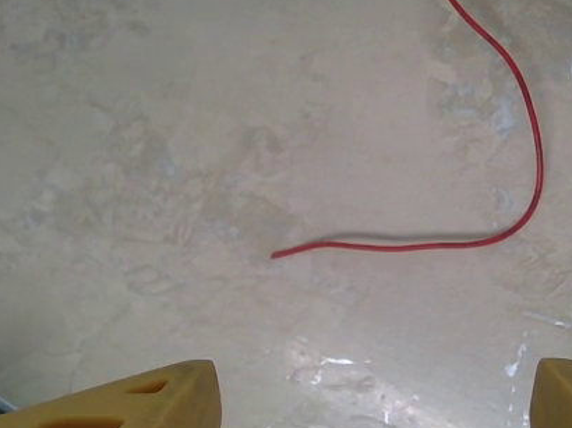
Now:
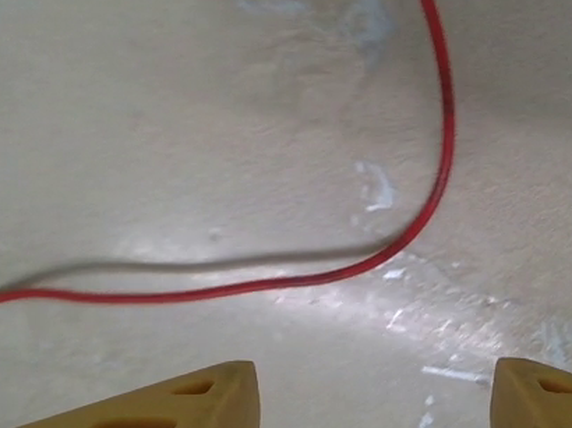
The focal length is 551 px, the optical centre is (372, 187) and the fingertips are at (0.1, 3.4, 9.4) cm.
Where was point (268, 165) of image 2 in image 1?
[448, 186]
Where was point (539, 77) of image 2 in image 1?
out of view
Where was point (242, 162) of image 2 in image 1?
[434, 184]
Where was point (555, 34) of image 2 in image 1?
out of view
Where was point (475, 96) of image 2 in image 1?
[554, 156]
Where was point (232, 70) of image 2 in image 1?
[435, 139]
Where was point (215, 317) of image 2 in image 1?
[410, 266]
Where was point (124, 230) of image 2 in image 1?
[371, 216]
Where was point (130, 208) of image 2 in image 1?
[376, 204]
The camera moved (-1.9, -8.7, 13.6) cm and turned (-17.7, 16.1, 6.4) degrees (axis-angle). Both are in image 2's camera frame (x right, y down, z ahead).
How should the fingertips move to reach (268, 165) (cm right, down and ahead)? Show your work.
Same point in image 1: (448, 186)
Lens distortion: small
Corrected for the turn = (448, 186) rotated by (17.7, -16.1, -6.4) degrees = (280, 9)
Parallax in y = 9 - 165 = -156 px
Pixels from centre = 9 - 187 = -178 px
Depth = (focal length × move down - pixels from centre × move ahead) / parallax = (551 × (-8.7) - (-178) × 13.6) / (-156) = (-4793.7 - (-2420.8)) / (-156) = -2372.9 / (-156) = 15.2 cm
Right of the camera = (x - centre x) × depth / focal length = (268 - 372) × 15.2 / 551 = -2.9 cm
Down from the camera = (y - centre y) × depth / focal length = (165 - 187) × 15.2 / 551 = -0.6 cm
From the fingertips = (right, down, depth) - fingertips = (-2.9, -0.6, 15.2) - (0.1, 3.4, 9.4) = (-3.0, -4.0, 5.8) cm
Would closing now pinch that exact spot? no
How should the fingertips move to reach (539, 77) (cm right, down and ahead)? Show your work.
Same point in image 1: out of view, so can't triangulate
Depth ≈ 14.0 cm
Right of the camera = (x - centre x) × depth / focal length = (539 - 372) × 14.0 / 551 = 4.2 cm
Down from the camera = (y - centre y) × depth / focal length = (77 - 187) × 14.0 / 551 = -2.8 cm
From the fingertips = (right, down, depth) - fingertips = (4.2, -2.8, 14.0) - (0.1, 3.4, 9.4) = (4.1, -6.2, 4.6) cm
Would closing now pinch that exact spot? no
